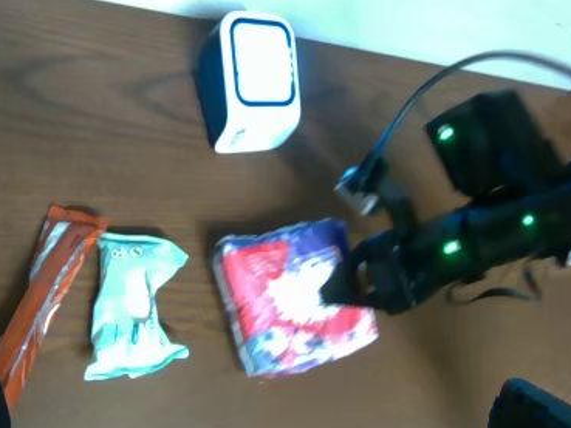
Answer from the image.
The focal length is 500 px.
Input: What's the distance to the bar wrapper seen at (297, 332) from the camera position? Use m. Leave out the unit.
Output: 0.442
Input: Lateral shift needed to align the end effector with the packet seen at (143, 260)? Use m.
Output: left 0.088
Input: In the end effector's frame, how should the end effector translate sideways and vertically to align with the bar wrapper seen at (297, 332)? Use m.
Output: right 0.043, then down 0.205
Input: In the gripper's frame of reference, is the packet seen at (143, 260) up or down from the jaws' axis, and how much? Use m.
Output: down 0.137
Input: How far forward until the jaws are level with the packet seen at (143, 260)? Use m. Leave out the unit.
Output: 0.294
